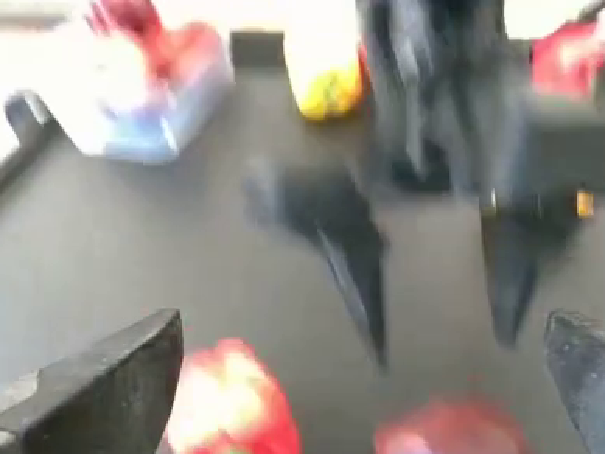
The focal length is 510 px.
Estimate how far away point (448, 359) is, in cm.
33.1
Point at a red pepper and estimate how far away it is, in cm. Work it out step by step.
Location: (232, 437)
Endpoints: (175, 453), (285, 398)
Apparent size = √((285 - 175)² + (453 - 398)²) = 123 px
Real size ≈ 6.2 cm
Distance = focal length · real size / apparent size = 510 · 6.2 / 123 = 25.7 cm
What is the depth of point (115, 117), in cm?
47.0
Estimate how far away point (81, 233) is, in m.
0.44
